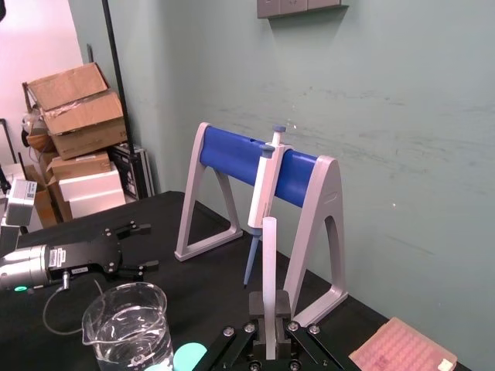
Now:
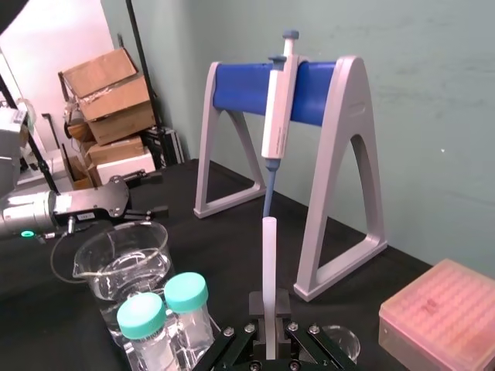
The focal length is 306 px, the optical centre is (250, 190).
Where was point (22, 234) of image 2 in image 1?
[16, 289]
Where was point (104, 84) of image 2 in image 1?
[73, 98]
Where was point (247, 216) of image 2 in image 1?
[227, 261]
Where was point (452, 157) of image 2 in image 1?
[401, 211]
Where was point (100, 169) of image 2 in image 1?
[63, 185]
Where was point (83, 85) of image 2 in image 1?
[50, 98]
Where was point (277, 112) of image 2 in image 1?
[264, 191]
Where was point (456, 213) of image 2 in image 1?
[403, 258]
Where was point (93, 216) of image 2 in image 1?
[86, 269]
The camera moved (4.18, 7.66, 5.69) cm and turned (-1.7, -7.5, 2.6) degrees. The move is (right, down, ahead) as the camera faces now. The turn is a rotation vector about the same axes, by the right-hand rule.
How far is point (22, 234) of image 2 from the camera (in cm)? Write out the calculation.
Match in image 1: (16, 289)
Lens distortion: small
Corrected for the turn = (16, 289) rotated by (1.7, 7.5, -2.6) degrees = (80, 280)
Shift in x = 80 - 22 = 58 px
Pixels from centre = 80 - 250 = -170 px
Depth = (focal length × move right - pixels from centre × move ahead) / shift = (306 × 4.18 - (-170) × 5.69) / 58 = (1279.08 - (-967.3)) / 58 = 2246.38 / 58 = 38.7 cm
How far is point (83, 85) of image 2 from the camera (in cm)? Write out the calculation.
Match in image 1: (50, 98)
Lens distortion: small
Corrected for the turn = (50, 98) rotated by (1.7, 7.5, -2.6) degrees = (98, 103)
Shift in y = 103 - 85 = 18 px
Pixels from centre = 103 - 190 = -87 px
Depth = (focal length × move down - pixels from centre × move ahead) / shift = (306 × 7.66 - (-87) × 5.69) / 18 = (2343.96 - (-495.03)) / 18 = 2838.99 / 18 = 157.7 cm
